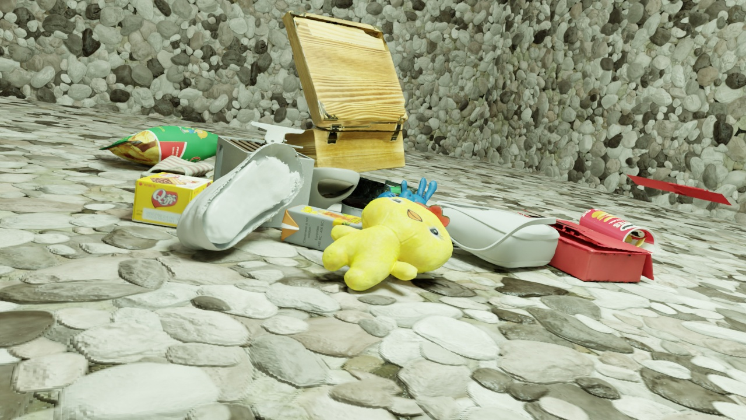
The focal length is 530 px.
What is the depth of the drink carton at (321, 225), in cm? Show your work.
Edges: (284, 211), (360, 229)
Actual size across the line of sight ≈ 11.5 cm
Size in pixels = √((360 − 284)² + (229 − 211)²) = 78 px
Depth = focal length × actual size / size in pixels = 530 × 11.5 / 78 = 78.1 cm
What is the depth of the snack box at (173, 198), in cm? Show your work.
Edges: (135, 182), (211, 182)
Actual size across the line of sight ≈ 11.4 cm
Size in pixels = 211 − 135 = 76 px
Depth = focal length × actual size / size in pixels = 530 × 11.4 / 76 = 79.5 cm
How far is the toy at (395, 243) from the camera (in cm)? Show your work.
Edges: (322, 261), (448, 233)
Actual size across the line of sight ≈ 17.0 cm
Size in pixels = √((448 − 322)² + (261 − 233)²) = 129 px
Depth = focal length × actual size / size in pixels = 530 × 17.0 / 129 = 69.8 cm
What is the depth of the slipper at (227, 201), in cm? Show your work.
Edges: (181, 244), (299, 159)
Actual size across the line of sight ≈ 20.1 cm
Size in pixels = √((299 − 181)² + (244 − 159)²) = 145 px
Depth = focal length × actual size / size in pixels = 530 × 20.1 / 145 = 73.5 cm
